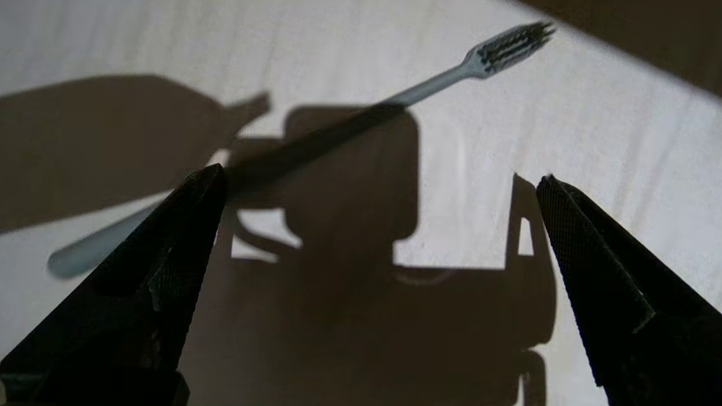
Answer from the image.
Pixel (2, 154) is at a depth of 0.136 metres.
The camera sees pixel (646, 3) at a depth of 0.145 metres.
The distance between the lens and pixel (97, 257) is 0.138 metres.
